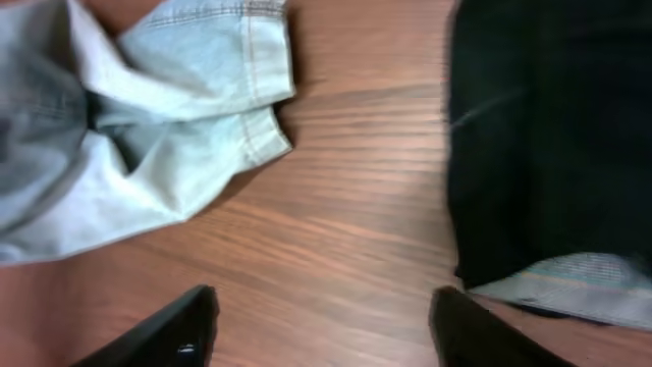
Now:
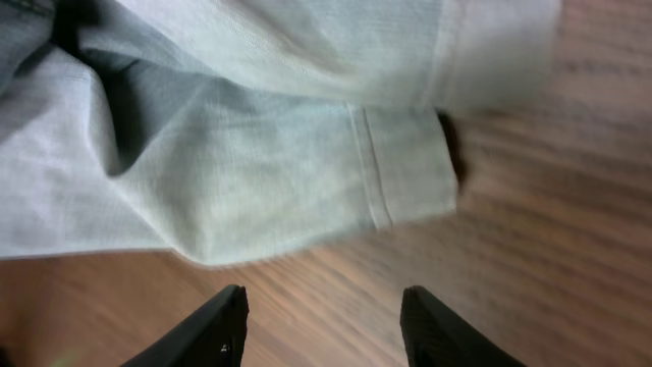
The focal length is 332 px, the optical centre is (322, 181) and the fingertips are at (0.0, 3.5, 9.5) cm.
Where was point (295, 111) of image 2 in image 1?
[216, 126]
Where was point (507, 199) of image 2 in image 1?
[316, 145]
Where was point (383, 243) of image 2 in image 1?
[262, 188]
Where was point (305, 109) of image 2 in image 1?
[220, 124]
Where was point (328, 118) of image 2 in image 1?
[230, 124]
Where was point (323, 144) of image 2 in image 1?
[229, 136]
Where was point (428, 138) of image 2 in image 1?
[265, 116]
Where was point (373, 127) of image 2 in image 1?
[246, 121]
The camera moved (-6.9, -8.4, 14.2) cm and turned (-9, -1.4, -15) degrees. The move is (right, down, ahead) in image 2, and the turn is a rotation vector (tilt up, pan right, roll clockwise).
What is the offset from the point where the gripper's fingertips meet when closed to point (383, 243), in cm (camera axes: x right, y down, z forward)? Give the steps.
Match in image 1: (262, 188)
Lens distortion: small
Without the rotation = (262, 188) rotated by (9, 1.4, 15) degrees = (277, 121)
Parallax in y = 121 - 243 = -122 px
Pixels from centre = 121 - 181 = -60 px
Depth = (focal length * move down - pixels from centre * move ahead) / parallax = (332 * (-8.4) - (-60) * 14.2) / (-122) = (-2788.8 - (-852)) / (-122) = -1936.8 / (-122) = 15.9 cm
Right of the camera = (x - centre x) * depth / focal length = (383 - 322) * 15.9 / 332 = 2.9 cm
Down from the camera = (y - centre y) * depth / focal length = (243 - 181) * 15.9 / 332 = 3.0 cm
From the fingertips = (right, down, depth) - fingertips = (2.9, 3.0, 15.9) - (0.0, 3.5, 9.5) = (2.9, -0.5, 6.4) cm
Is that point where the fingertips would close? no
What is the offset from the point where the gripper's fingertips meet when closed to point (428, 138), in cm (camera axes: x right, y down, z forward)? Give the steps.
Match in image 1: (265, 116)
Lens distortion: small
Without the rotation = (265, 116) rotated by (9, 1.4, 15) degrees = (297, 48)
Parallax in x = 297 - 428 = -131 px
Pixels from centre = 297 - 322 = -25 px
Depth = (focal length * move right - pixels from centre * move ahead) / parallax = (332 * (-6.9) - (-25) * 14.2) / (-131) = (-2290.8 - (-355)) / (-131) = -1935.8 / (-131) = 14.8 cm
Right of the camera = (x - centre x) * depth / focal length = (428 - 322) * 14.8 / 332 = 4.7 cm
Down from the camera = (y - centre y) * depth / focal length = (138 - 181) * 14.8 / 332 = -1.9 cm
From the fingertips = (right, down, depth) - fingertips = (4.7, -1.9, 14.8) - (0.0, 3.5, 9.5) = (4.7, -5.4, 5.3) cm
Is that point where the fingertips would close? no
